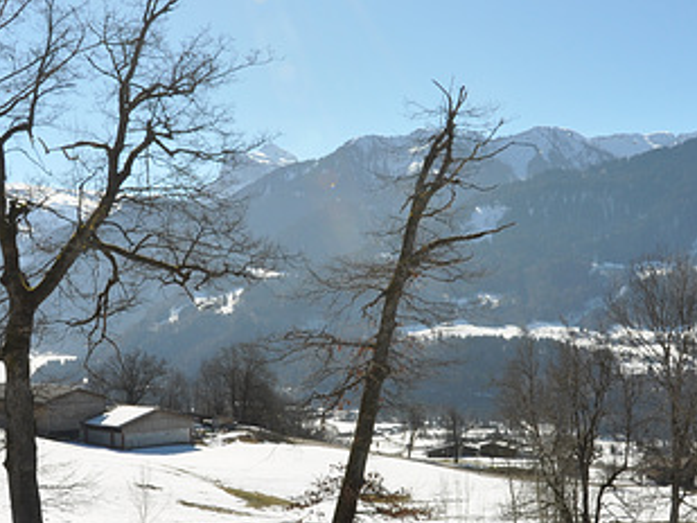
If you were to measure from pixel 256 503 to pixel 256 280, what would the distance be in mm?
53515

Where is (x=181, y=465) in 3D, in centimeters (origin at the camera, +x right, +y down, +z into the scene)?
(-1624, 1990, 7621)

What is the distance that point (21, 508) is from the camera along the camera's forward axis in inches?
556

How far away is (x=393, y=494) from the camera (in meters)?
16.1

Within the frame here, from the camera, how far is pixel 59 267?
577 inches

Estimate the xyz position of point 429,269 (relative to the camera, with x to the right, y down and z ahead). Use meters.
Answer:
(1.70, 0.17, 16.49)

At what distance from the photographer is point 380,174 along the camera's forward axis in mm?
17026

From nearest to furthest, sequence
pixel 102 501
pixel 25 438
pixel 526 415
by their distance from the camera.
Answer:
pixel 25 438 → pixel 526 415 → pixel 102 501

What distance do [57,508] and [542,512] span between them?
2948 cm

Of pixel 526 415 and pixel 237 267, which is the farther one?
pixel 526 415

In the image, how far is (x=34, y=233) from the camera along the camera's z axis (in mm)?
15209

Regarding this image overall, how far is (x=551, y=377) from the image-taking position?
4669 cm

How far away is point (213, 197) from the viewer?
15372 mm

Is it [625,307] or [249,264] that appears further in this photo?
[625,307]

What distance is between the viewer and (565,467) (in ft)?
130

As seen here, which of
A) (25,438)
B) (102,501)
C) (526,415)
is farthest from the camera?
(102,501)

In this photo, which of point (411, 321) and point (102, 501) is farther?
point (102, 501)

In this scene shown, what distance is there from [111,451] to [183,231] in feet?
230

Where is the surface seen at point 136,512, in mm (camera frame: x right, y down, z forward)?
(-14435, 17148, 53195)

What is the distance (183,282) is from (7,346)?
3.42 m

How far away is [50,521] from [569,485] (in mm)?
31978

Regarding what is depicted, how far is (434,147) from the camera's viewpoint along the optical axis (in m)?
16.8

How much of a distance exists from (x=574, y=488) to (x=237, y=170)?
32.3m
